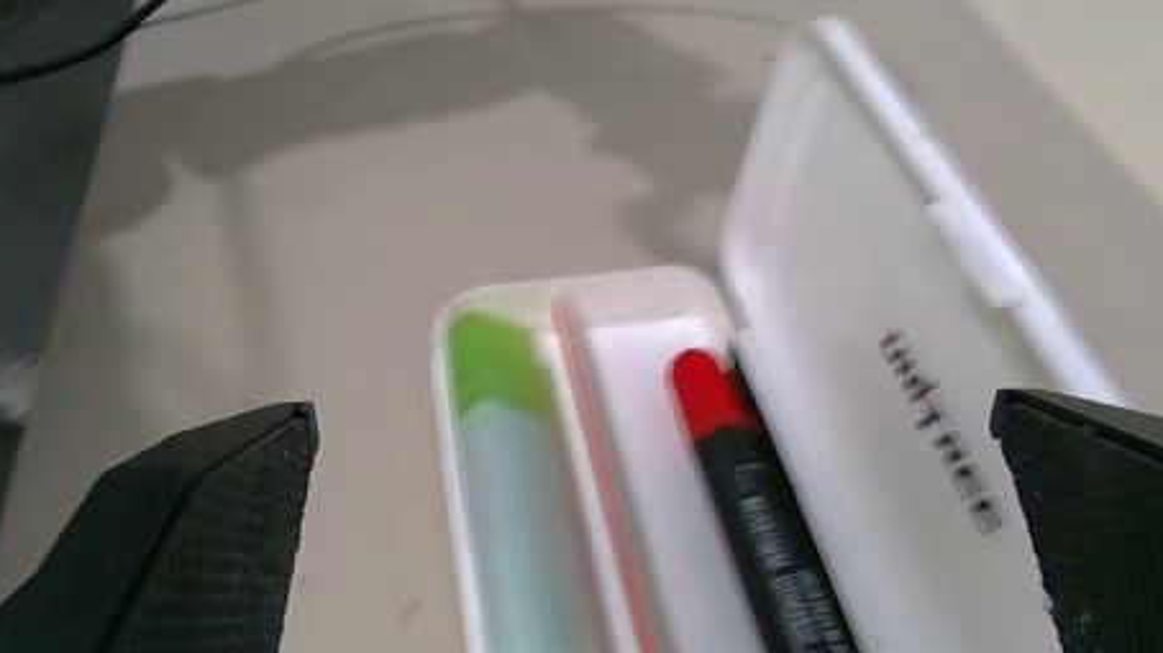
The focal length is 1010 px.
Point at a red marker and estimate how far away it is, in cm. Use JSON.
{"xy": [777, 582], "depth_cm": 24.4}
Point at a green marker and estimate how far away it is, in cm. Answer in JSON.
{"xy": [518, 531], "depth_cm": 25.4}
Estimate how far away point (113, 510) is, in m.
0.071
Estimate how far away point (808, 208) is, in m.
0.270
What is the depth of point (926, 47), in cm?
45.7
